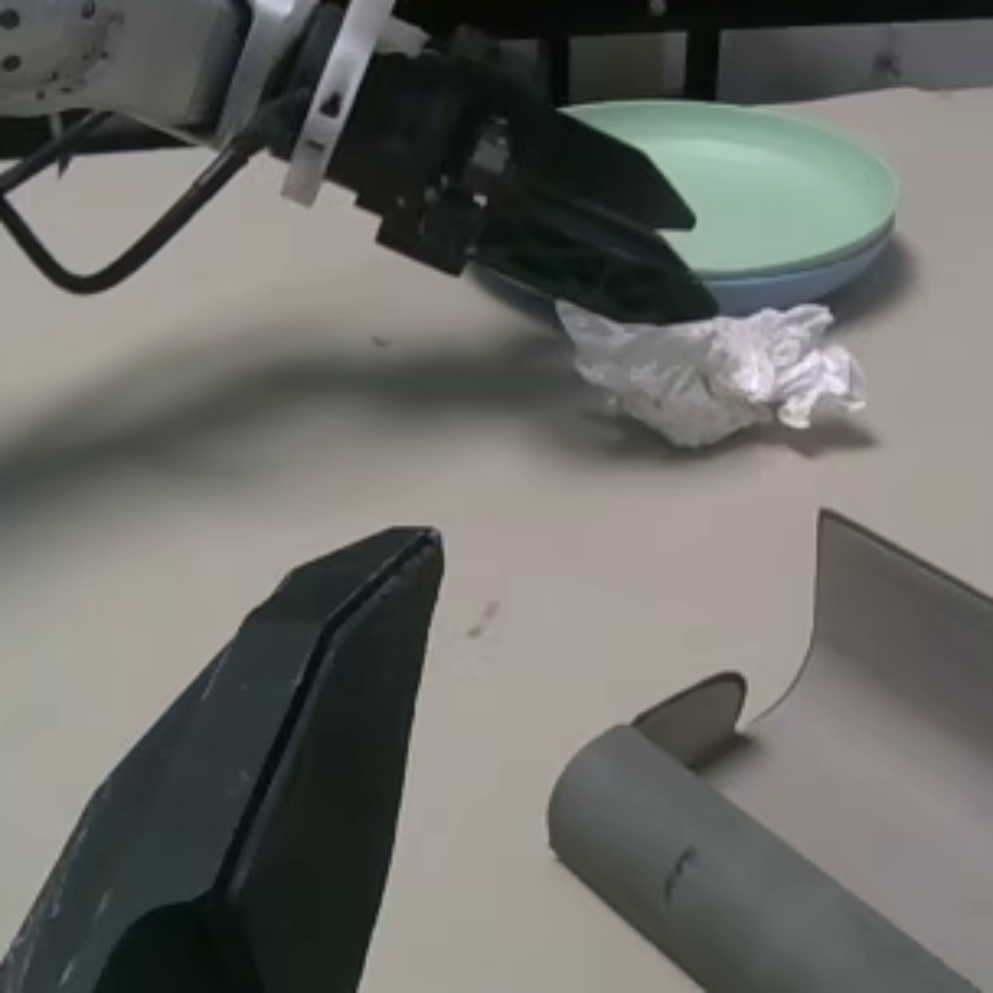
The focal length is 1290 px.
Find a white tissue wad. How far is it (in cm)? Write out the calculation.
Pixel: (710, 380)
Endpoints: (579, 375), (860, 375)
Apparent span = 860 - 579 = 281 px
Physical span ≈ 8.9 cm
Depth = focal length × physical span / apparent span = 1290 × 8.9 / 281 = 40.9 cm
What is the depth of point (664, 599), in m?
0.337
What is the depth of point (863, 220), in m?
0.521
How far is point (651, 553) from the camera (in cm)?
35.5
